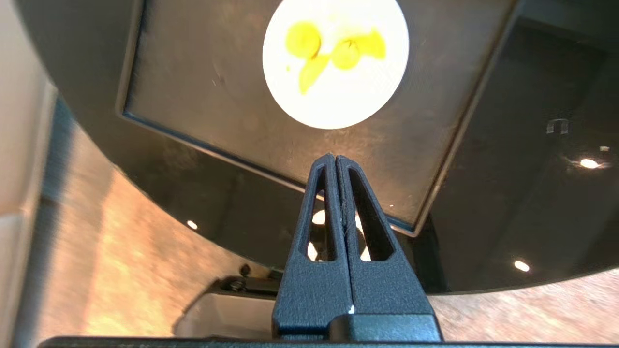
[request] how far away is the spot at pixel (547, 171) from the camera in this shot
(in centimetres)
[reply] 26.9 cm
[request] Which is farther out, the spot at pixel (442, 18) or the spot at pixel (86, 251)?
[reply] The spot at pixel (86, 251)
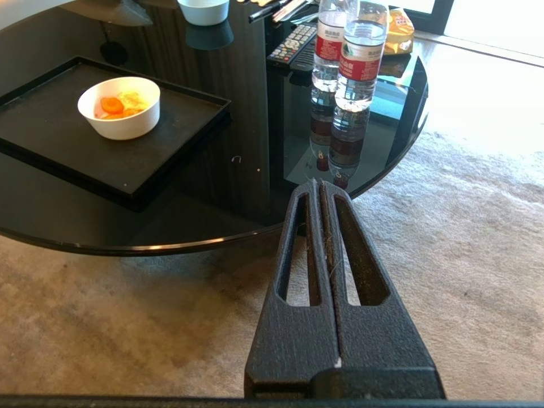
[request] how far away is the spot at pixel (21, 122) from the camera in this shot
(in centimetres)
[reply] 60.1 cm
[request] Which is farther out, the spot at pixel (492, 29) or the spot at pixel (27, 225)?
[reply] The spot at pixel (492, 29)
